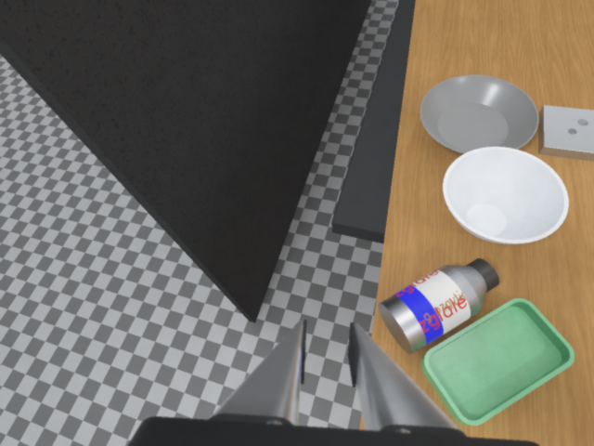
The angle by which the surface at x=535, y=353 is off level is 0 degrees.
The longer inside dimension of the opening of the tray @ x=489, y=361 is 11.0 centimeters.
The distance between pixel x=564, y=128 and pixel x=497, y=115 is 7.4 centimeters.
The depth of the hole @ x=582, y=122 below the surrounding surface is 0.4 centimeters.
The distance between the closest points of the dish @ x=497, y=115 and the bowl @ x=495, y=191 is 2.7 centimeters.
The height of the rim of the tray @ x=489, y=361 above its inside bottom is 1.5 centimeters.
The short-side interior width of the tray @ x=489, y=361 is 5.9 centimeters.
